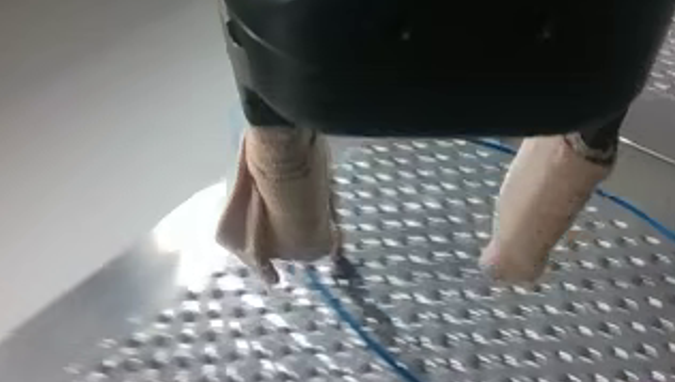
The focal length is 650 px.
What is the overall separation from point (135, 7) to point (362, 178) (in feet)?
1.125

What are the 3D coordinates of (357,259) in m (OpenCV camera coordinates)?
(0.012, 0.041, 0.387)

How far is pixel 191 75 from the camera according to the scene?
0.551 m

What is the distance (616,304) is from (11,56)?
547 mm

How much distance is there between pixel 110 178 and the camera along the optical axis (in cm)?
46.6

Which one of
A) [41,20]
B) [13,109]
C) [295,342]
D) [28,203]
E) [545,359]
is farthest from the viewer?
[41,20]

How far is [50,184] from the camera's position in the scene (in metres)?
0.468

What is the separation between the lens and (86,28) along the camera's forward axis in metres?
0.625

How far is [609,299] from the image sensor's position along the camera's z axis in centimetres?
34.6

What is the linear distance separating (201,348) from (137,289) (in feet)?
0.204

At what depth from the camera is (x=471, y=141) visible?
0.447 metres

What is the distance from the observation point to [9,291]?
40.3 centimetres

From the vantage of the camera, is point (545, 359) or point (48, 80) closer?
point (545, 359)

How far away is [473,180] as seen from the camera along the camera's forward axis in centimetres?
42.1

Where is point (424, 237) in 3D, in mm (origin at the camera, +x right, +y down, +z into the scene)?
(53, 29, 392)

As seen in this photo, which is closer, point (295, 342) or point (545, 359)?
point (545, 359)

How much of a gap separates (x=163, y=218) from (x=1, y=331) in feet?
0.365

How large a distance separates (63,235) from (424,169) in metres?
0.238

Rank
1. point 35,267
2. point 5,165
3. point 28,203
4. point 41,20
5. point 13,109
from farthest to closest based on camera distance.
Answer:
point 41,20 → point 13,109 → point 5,165 → point 28,203 → point 35,267

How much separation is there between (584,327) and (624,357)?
25mm

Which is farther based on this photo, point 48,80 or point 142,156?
point 48,80

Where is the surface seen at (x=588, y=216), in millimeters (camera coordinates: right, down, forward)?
(153, 16, 388)

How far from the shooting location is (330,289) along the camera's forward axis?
14.73 inches
